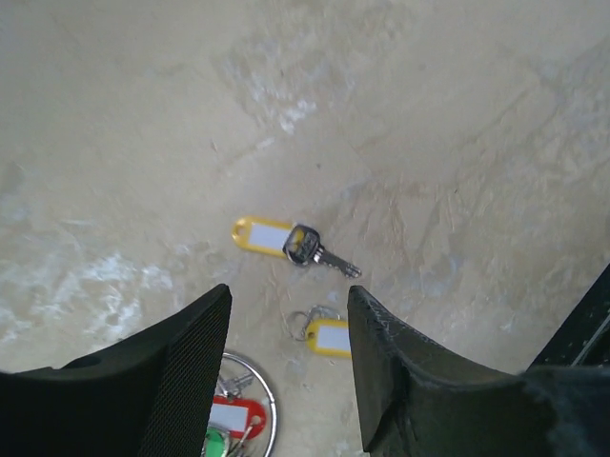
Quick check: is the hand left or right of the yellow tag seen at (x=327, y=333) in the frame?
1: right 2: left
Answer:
2
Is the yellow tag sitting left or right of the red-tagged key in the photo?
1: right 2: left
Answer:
1
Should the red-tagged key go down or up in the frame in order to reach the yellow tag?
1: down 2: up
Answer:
2
